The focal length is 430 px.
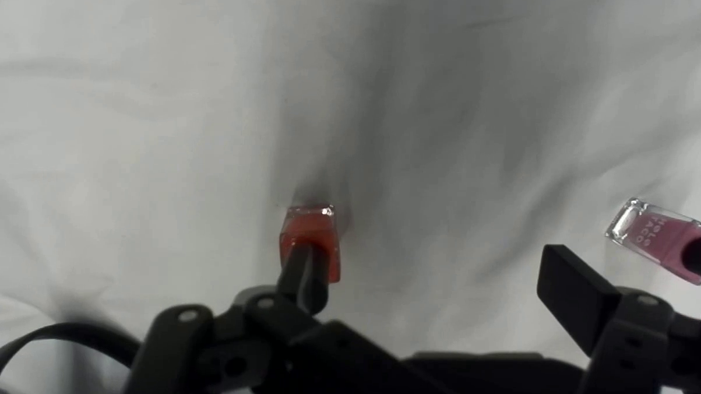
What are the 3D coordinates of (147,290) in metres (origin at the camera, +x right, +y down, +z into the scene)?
(-0.115, 0.053, 0.242)

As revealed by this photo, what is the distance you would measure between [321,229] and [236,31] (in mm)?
107

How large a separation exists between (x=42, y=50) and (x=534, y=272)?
0.286 m

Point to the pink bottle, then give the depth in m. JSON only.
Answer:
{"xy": [663, 241], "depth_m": 0.213}

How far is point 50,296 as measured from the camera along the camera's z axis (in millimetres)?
239

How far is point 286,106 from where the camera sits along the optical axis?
221mm

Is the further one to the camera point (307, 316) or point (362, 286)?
point (362, 286)

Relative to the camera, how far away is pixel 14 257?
9.13 inches

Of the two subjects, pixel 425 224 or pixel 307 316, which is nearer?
pixel 307 316

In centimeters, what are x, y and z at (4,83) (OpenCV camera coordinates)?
(-17.0, -5.6, 21.0)

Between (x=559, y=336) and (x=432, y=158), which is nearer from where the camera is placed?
(x=432, y=158)

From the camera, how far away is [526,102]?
0.746ft

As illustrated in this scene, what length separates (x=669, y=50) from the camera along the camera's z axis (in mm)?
225

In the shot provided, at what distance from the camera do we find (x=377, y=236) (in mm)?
242

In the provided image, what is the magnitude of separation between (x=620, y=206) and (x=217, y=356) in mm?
234

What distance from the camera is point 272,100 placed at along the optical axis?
22.0 cm

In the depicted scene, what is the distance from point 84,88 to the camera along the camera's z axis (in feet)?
0.697

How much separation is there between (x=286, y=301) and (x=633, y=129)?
0.218m
